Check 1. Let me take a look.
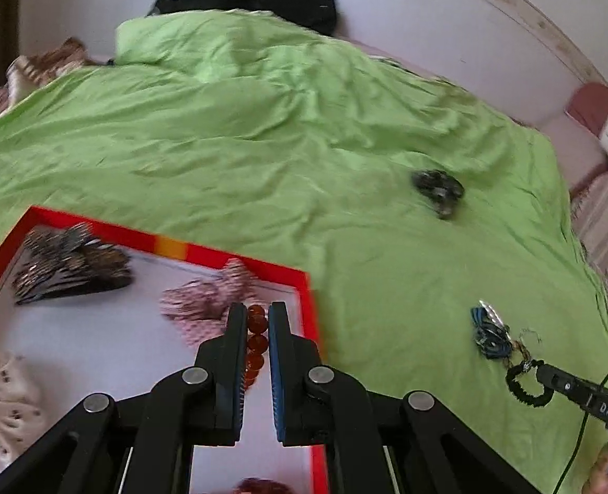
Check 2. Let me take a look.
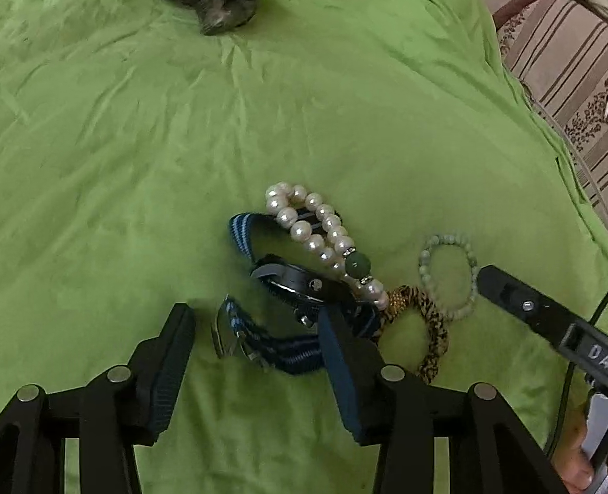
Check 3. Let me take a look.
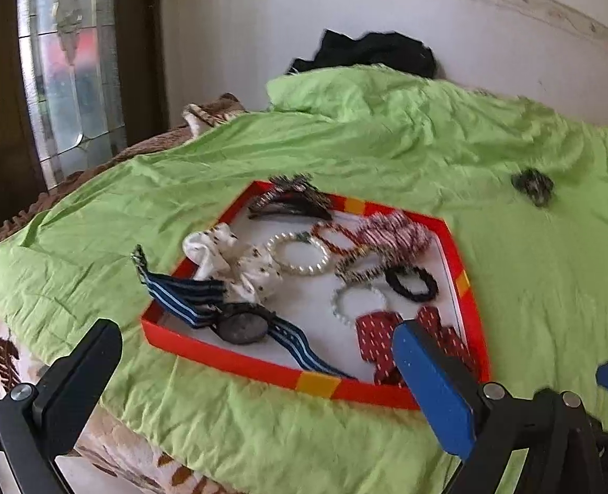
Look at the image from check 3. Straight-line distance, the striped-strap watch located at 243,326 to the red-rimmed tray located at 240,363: 3.0 cm.
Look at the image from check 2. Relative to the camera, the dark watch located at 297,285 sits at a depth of 12.7 cm.
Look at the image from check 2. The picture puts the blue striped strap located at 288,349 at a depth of 12.8 cm.
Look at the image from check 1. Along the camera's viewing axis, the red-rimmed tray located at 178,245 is 25.8 cm out.
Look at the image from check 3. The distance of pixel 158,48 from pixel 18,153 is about 66.6 cm.
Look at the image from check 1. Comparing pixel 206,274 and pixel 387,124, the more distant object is pixel 387,124.
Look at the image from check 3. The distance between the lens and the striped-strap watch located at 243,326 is 22.8 cm.
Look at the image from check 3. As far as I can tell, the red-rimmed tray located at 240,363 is 20.6 cm from the camera.
